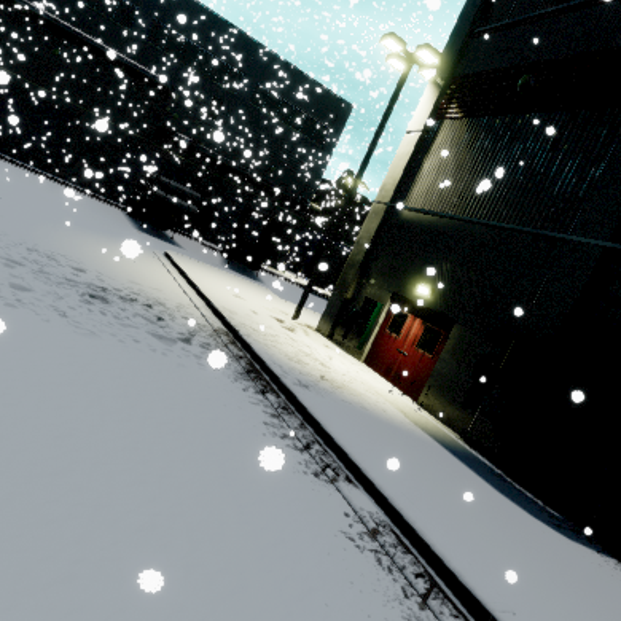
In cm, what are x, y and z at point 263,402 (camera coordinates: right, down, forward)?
(-79, 157, 862)

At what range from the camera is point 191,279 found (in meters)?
16.7

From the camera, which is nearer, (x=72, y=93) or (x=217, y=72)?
(x=72, y=93)

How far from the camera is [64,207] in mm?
22856

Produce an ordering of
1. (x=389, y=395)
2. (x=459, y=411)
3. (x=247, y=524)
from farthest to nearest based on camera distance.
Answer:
(x=389, y=395), (x=459, y=411), (x=247, y=524)

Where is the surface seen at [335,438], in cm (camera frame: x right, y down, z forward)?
(37, 192, 748)

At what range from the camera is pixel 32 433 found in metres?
4.75

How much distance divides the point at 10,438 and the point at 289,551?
2696 mm

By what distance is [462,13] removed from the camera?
1686 cm

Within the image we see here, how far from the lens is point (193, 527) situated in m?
4.41

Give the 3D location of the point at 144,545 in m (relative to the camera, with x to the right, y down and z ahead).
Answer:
(-1.28, 1.83, 3.91)

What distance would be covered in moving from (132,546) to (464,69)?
54.5ft

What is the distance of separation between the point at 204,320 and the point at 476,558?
8921 mm

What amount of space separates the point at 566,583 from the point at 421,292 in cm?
886

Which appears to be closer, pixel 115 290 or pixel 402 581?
pixel 402 581

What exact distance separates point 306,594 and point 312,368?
7.56 metres

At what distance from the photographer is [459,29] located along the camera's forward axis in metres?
16.7

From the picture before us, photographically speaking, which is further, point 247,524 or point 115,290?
point 115,290

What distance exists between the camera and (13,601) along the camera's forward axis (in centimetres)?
298

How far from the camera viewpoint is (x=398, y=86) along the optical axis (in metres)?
17.5

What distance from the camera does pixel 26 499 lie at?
3854 mm

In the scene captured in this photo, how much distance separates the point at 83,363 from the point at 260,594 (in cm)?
427

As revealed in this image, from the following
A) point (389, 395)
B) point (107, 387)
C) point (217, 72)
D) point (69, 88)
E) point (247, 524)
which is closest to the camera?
point (247, 524)
